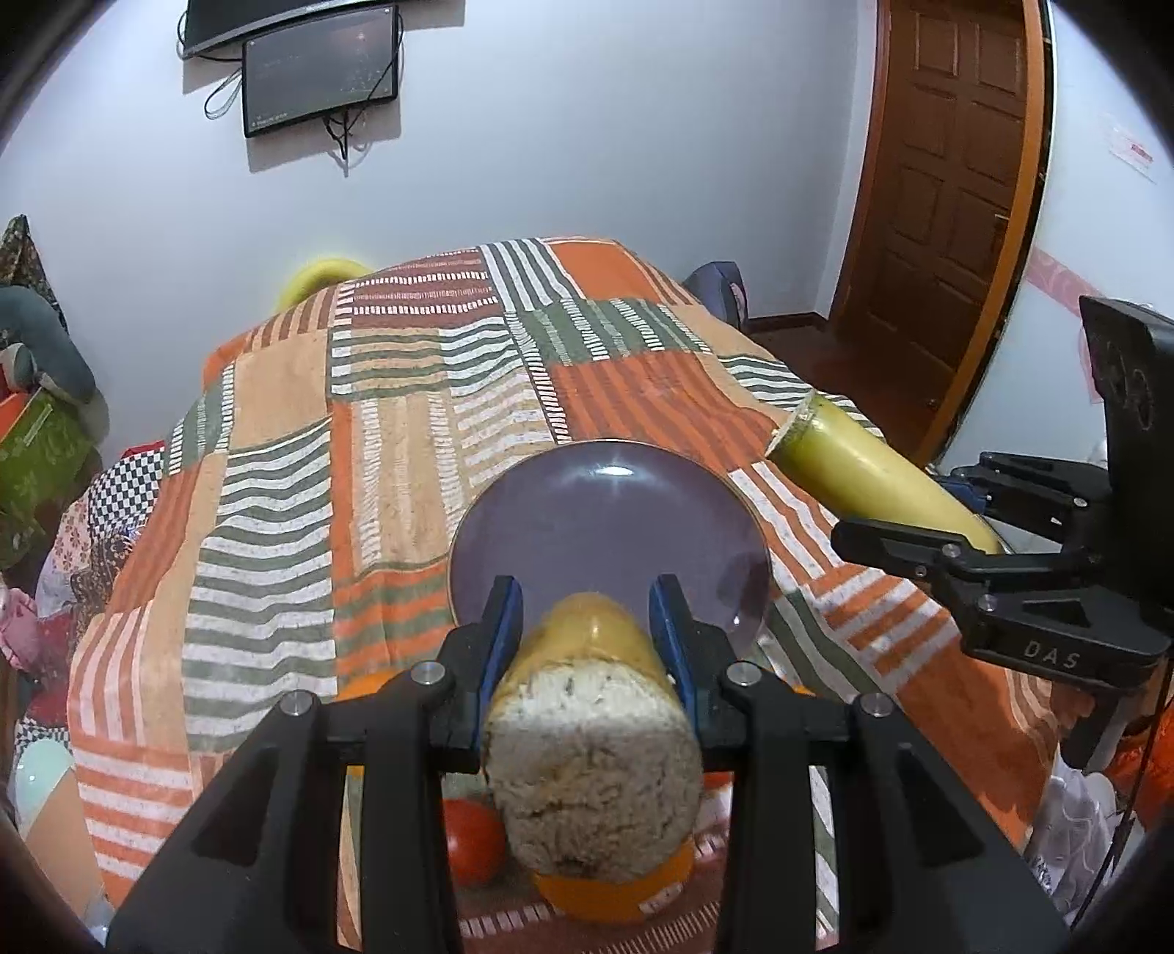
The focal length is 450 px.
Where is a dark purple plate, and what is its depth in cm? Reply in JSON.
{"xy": [605, 518], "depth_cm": 29.3}
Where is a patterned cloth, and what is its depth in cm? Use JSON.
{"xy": [344, 432], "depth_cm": 35.5}
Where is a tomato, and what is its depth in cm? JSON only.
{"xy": [475, 829], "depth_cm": 14.1}
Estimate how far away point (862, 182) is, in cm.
143.5
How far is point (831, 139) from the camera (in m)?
1.336
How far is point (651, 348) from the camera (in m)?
0.459
